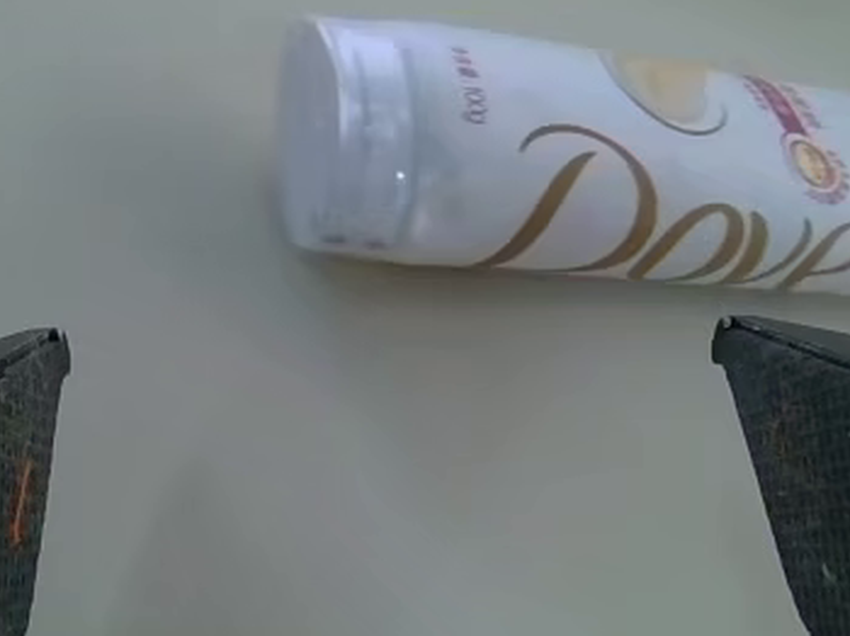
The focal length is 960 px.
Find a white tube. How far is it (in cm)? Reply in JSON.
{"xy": [443, 144], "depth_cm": 14.3}
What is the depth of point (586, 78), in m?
0.16
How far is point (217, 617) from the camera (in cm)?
11.2
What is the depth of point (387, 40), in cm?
14.8
